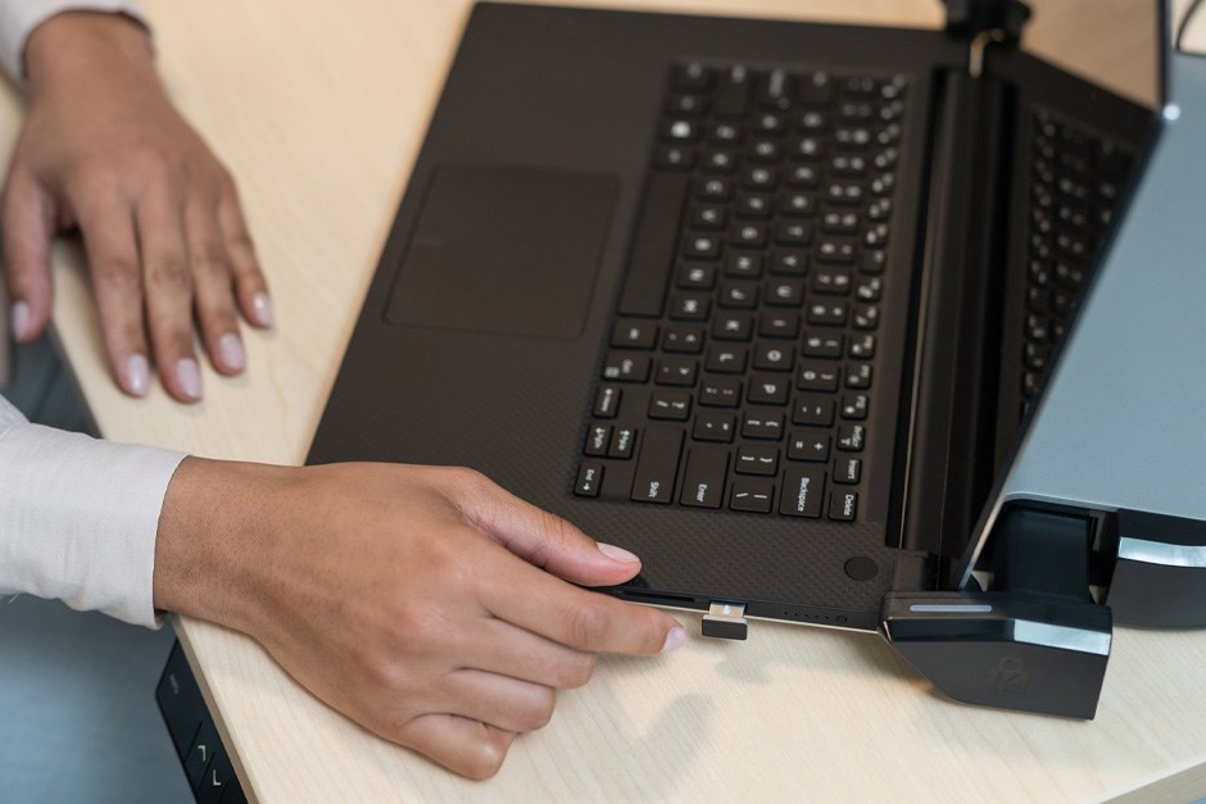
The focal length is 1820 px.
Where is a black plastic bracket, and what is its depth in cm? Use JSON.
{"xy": [1014, 625], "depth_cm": 63.5}
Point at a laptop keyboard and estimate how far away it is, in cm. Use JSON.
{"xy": [751, 298], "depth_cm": 77.7}
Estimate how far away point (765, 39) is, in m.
0.90
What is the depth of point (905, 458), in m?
0.72
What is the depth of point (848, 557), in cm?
68.2
